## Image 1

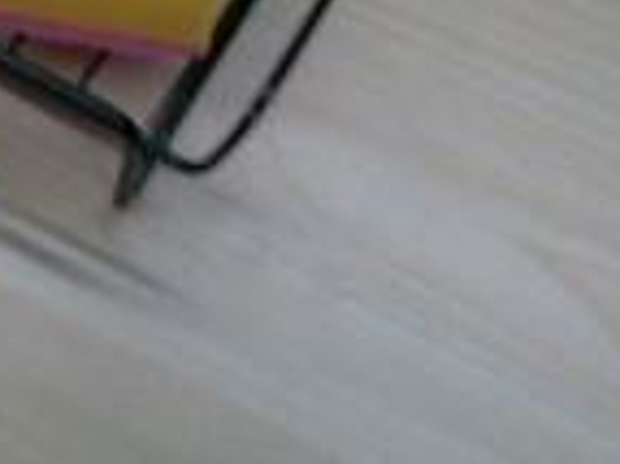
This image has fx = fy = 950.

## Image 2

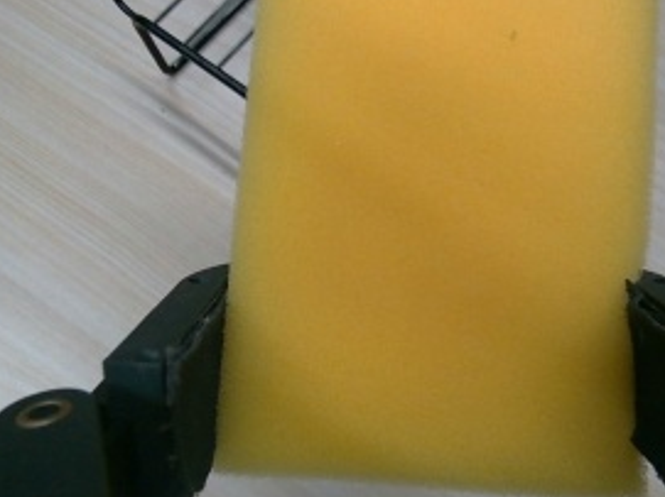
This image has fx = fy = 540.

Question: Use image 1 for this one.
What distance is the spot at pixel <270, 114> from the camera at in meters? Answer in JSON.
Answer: {"value_m": 0.249}

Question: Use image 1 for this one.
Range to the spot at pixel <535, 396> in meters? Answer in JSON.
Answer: {"value_m": 0.239}

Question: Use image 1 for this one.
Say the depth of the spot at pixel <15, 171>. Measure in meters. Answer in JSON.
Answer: {"value_m": 0.225}

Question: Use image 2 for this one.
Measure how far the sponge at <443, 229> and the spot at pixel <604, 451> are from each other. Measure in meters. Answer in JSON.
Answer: {"value_m": 0.045}

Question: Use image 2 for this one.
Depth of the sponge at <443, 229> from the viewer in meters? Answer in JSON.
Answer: {"value_m": 0.086}

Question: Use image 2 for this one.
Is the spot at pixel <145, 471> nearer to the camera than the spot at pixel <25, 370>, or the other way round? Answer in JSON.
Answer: {"value": "spot at pixel <145, 471>"}

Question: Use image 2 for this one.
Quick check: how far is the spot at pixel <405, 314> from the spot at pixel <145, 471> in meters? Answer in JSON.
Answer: {"value_m": 0.043}

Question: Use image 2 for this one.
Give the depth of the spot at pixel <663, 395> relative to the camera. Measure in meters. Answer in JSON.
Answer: {"value_m": 0.074}

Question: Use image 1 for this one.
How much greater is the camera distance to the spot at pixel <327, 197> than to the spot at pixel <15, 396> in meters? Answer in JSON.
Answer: {"value_m": 0.039}

